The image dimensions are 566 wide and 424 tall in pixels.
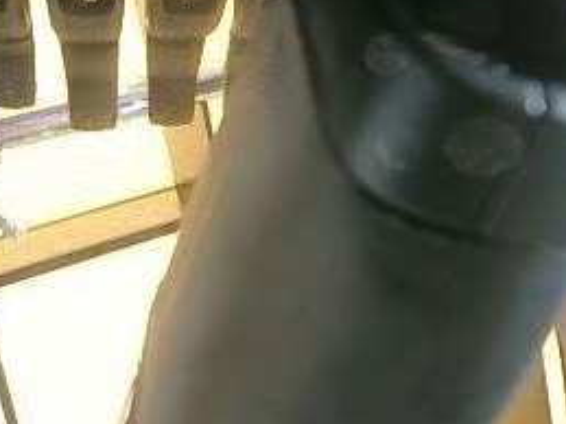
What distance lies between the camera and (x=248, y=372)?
6.2cm

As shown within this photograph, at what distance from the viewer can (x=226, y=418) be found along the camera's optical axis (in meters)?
0.07

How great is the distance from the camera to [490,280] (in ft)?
0.19

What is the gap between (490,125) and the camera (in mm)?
50

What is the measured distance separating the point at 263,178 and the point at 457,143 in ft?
0.05

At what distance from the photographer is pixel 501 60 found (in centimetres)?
5.3

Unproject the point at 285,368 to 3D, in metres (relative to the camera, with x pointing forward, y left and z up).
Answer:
(0.061, 0.000, -0.014)

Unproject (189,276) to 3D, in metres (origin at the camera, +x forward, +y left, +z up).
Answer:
(0.062, 0.009, -0.006)

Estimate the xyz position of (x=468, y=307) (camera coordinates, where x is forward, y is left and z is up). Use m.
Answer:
(0.058, -0.015, -0.008)

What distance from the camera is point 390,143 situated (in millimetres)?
50

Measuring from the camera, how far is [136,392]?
2.87 inches

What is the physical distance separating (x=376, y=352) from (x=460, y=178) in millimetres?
17

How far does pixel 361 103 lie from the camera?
5.0 cm

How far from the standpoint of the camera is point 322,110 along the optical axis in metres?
0.05
